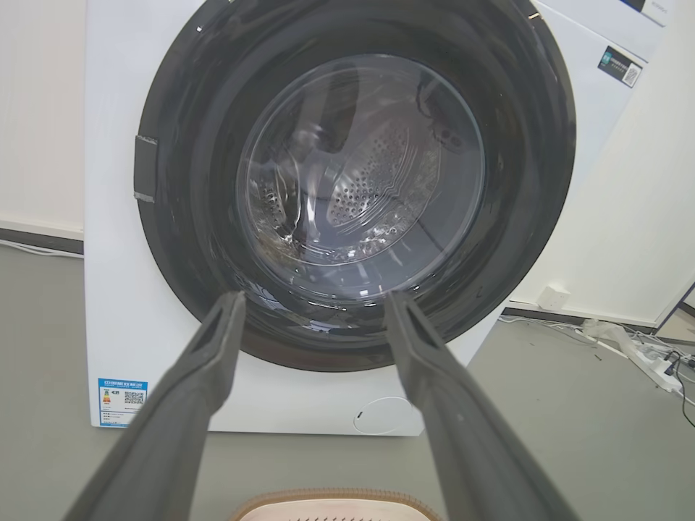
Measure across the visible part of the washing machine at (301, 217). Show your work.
Real size ≈ 54.7 cm
Opposite edges: (85, 217), (557, 217)
Size in pixels = 557 - 85 = 472 px
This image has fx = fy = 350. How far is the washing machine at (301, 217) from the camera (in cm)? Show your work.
Depth = focal length * real size / size in pixels = 350 * 54.7 / 472 = 40.6 cm
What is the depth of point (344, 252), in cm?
47.5
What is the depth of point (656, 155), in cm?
102.2
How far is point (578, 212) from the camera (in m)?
1.086
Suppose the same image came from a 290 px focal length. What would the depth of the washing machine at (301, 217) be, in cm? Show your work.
Depth = focal length * real size / size in pixels = 290 * 54.7 / 472 = 33.6 cm
